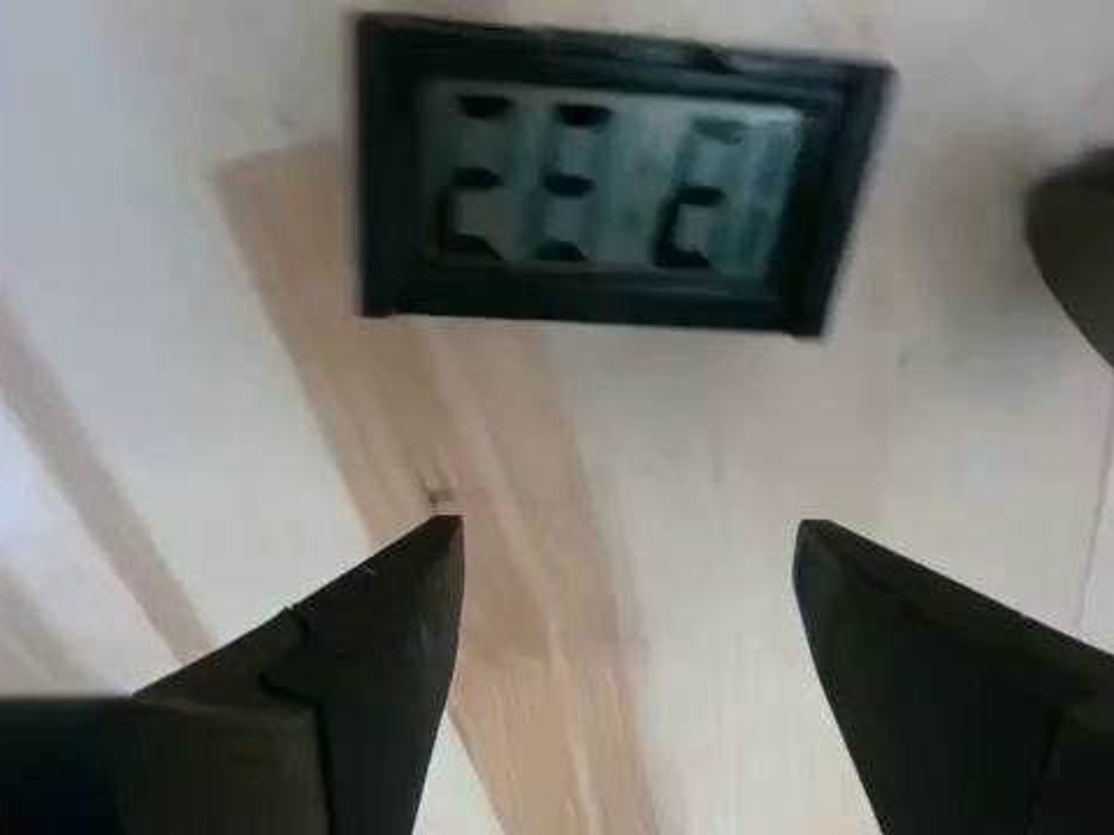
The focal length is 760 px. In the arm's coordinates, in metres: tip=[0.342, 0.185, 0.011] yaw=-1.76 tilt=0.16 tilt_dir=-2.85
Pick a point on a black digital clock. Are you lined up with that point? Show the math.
Black digital clock: at (613, 177)
Going straight down, the gripper lands at: (614, 469)
Error right in the image ≈ -0.004 m
Error up in the image ≈ 0.050 m
Image right, in the arm's axes = (cos(yaw), sin(yaw)) = (cos(-1.76), sin(-1.76)) = (-0.188, -0.982)
Image up, in the arm's axes = (-sin(yaw), cos(yaw)) = (0.982, -0.188)
Move = error right × image right + error up × image up = -0.004 × (-0.188, -0.982) + 0.050 × (0.982, -0.188) = (0.050, -0.005) m
Target = tip + move = (0.342, 0.185) + (0.050, -0.005) = (0.392, 0.180) m
Distance to move = √(0.050² + (-0.005)²) = 0.050 m
Lined up (within 0.02 m)? 0.050 ≥ 0.02, so no
